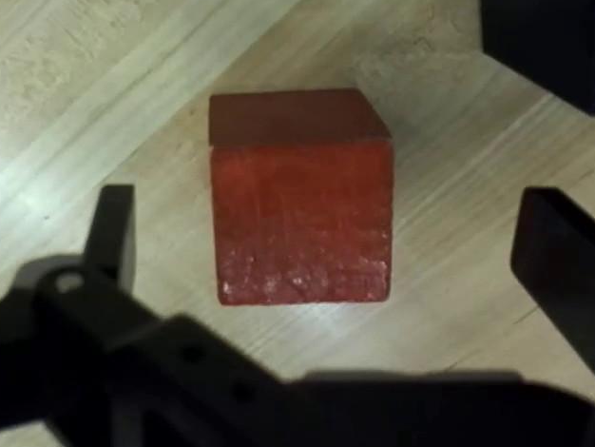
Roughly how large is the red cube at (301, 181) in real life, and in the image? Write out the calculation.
Real span ≈ 6.7 cm
Opposite edges: (299, 91), (306, 303)
Span in pixels = √((306 − 299)² + (303 − 91)²) = 212 px
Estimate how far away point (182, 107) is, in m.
0.237
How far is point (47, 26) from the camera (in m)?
0.230
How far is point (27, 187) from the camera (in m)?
0.250
